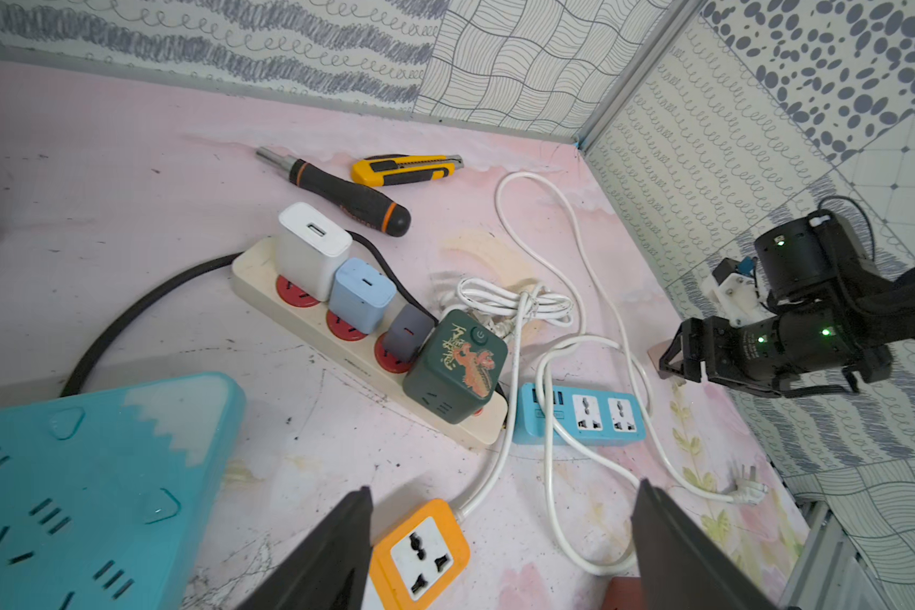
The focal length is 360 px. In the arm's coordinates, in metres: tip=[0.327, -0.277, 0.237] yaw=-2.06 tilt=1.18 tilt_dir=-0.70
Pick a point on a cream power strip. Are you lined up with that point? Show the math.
Cream power strip: pixel (255, 275)
Where the gripper would land if lowered vertically: (364, 568)
Gap right in the image ~ -0.127 m
Gap up in the image ~ 0.172 m
Image right, in the arm's axes = (cos(yaw), sin(yaw)) = (cos(-2.06), sin(-2.06)) = (-0.470, -0.883)
Image up, in the arm's axes = (-sin(yaw), cos(yaw)) = (0.883, -0.470)
Move = gap right * image right + gap up * image up = -0.127 * (-0.470, -0.883) + 0.172 * (0.883, -0.470) = (0.212, 0.031) m
Target = tip + move = (0.327, -0.277) + (0.212, 0.031) = (0.539, -0.246) m
Length of the move = sqrt(0.212**2 + 0.031**2) = 0.214 m
Lined up (within 0.02 m)? 0.214 >= 0.02, so no
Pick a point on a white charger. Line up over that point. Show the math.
White charger: pixel (313, 246)
Where the gripper would land if lowered vertically: (364, 568)
Gap right in the image ~ -0.087 m
Gap up in the image ~ 0.166 m
Image right, in the arm's axes = (cos(yaw), sin(yaw)) = (cos(-2.06), sin(-2.06)) = (-0.470, -0.883)
Image up, in the arm's axes = (-sin(yaw), cos(yaw)) = (0.883, -0.470)
Move = gap right * image right + gap up * image up = -0.087 * (-0.470, -0.883) + 0.166 * (0.883, -0.470) = (0.187, -0.001) m
Target = tip + move = (0.327, -0.277) + (0.187, -0.001) = (0.514, -0.278) m
Length of the move = sqrt(0.187**2 + (-0.001)**2) = 0.187 m
Lined up to begin with (within 0.02 m)? 0.187 >= 0.02, so no
